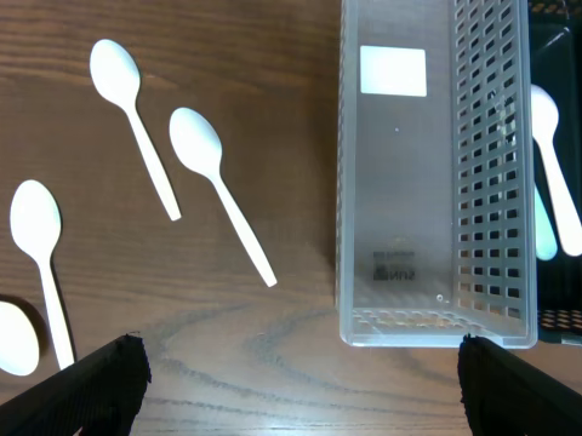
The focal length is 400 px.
**The white spoon at (197, 145) sideways from the fingers: how far? In inches, please. Roughly is fine. Format: JSON Use signs: + is right.**
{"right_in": -3}

**In the direction the gripper is pointing, how far off is the white spoon at (197, 145)? In inches, please. Roughly is fine. Format: JSON**
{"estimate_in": 10}

